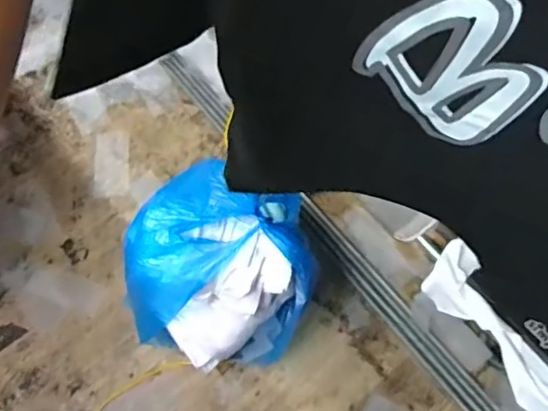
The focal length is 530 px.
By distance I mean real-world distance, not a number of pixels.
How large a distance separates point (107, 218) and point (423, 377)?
43.61 inches

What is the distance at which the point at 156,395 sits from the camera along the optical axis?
4.987 ft

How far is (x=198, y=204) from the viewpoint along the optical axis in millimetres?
1367

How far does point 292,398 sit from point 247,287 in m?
0.393

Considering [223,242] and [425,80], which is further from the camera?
[223,242]

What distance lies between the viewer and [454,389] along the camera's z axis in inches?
59.45

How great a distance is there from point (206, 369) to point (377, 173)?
93.6 centimetres

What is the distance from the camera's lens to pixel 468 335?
5.050 feet

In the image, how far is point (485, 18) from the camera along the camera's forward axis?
0.302 m

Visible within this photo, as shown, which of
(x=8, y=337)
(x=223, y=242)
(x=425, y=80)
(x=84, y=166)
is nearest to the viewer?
(x=425, y=80)

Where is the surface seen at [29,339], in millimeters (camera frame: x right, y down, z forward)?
(-728, 399, 1589)

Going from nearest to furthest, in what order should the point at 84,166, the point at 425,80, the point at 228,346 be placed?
the point at 425,80 < the point at 228,346 < the point at 84,166

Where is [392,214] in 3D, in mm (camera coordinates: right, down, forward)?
(190, 14, 856)

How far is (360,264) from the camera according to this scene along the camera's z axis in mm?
1679

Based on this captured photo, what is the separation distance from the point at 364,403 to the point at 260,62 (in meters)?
1.330

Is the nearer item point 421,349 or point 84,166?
point 421,349

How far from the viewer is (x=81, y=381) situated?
1.526 meters

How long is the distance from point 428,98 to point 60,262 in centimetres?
153.7

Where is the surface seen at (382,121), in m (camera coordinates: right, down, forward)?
(0.143, -0.111, 0.701)

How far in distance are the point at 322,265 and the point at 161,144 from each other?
732 mm

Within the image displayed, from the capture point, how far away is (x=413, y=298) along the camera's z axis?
1.621 meters

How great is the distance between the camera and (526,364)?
760 millimetres
